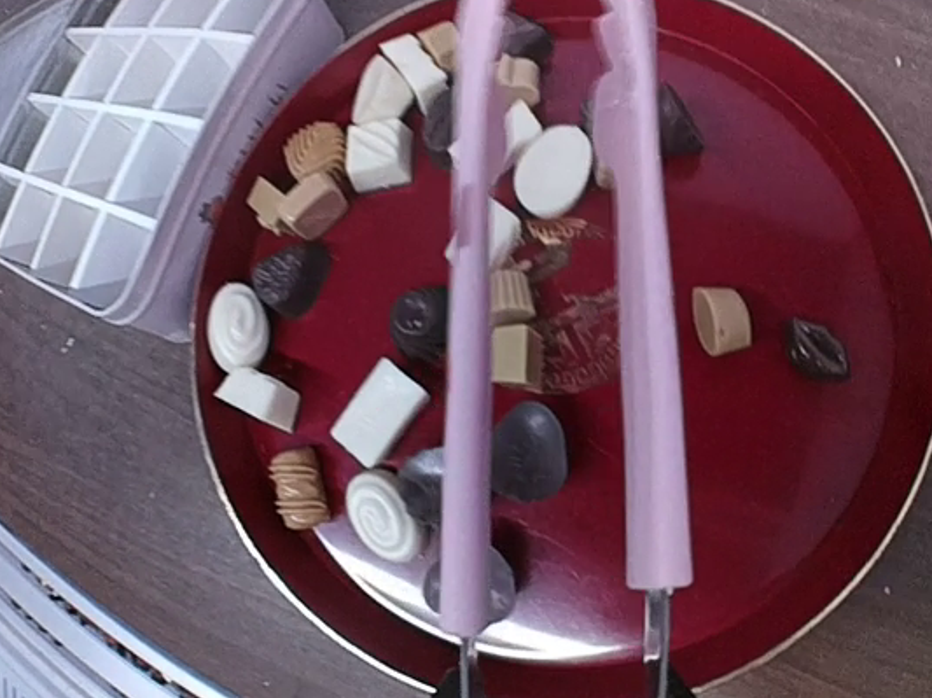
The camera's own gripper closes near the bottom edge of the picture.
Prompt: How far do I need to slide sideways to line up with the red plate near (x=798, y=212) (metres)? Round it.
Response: 0.10 metres to the right

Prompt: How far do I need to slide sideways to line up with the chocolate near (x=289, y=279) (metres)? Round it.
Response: 0.11 metres to the left

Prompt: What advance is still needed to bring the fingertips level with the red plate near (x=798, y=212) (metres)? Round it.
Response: Roughly 0.17 metres

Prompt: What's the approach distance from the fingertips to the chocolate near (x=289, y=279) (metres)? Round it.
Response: Roughly 0.16 metres

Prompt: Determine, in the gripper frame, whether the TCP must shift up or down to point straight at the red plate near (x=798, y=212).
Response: Up

